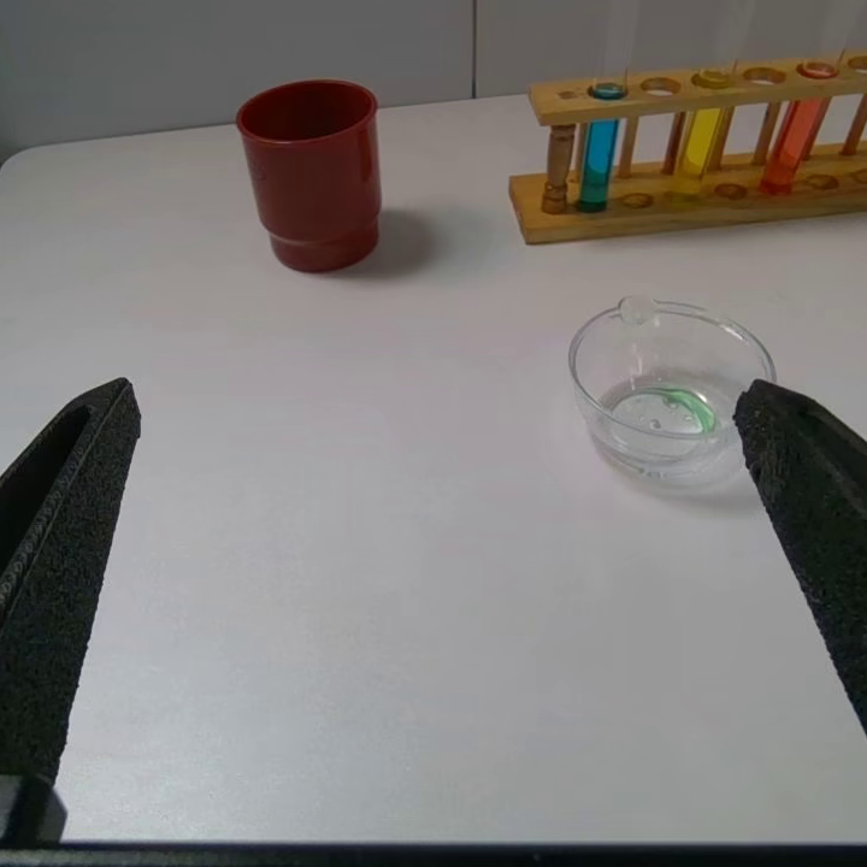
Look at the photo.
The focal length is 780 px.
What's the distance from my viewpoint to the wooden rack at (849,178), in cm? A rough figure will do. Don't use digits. Forty-eight centimetres
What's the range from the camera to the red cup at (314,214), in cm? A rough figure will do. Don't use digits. Forty-five centimetres
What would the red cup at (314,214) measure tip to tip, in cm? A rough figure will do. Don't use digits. Twelve centimetres
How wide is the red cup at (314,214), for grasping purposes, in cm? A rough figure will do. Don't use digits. Seven centimetres
